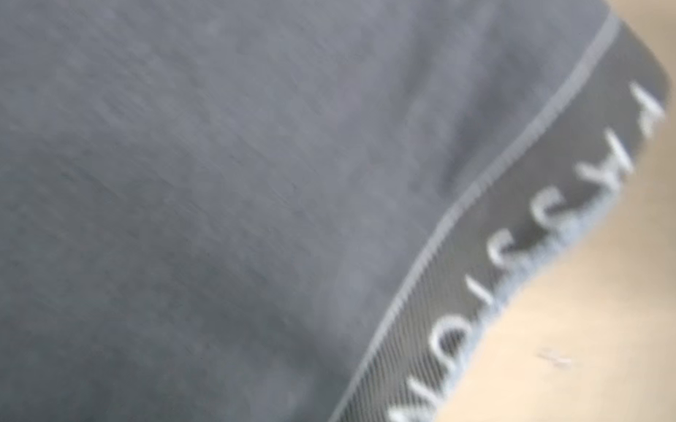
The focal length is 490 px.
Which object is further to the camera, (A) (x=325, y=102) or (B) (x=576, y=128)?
(B) (x=576, y=128)

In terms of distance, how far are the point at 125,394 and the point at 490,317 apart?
9.3 centimetres

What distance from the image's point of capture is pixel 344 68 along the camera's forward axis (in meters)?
0.11

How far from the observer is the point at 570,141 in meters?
0.15

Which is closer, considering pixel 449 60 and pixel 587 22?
pixel 449 60

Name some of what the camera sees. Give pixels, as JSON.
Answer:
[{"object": "lettered hem band", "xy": [499, 261]}]

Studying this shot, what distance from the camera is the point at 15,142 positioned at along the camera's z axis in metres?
0.08

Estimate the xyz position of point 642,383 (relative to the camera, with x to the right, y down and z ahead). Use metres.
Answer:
(0.094, 0.052, 0.188)

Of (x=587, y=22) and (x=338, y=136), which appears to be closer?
(x=338, y=136)

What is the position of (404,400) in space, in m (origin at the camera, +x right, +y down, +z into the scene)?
(0.014, 0.042, 0.125)

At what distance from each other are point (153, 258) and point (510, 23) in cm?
10.7

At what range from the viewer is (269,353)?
0.10 m

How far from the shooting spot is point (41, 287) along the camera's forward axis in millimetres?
80

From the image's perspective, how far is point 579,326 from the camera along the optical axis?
0.17 meters

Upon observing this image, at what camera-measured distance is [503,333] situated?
0.15m

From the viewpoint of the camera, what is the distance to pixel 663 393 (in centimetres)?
19.5
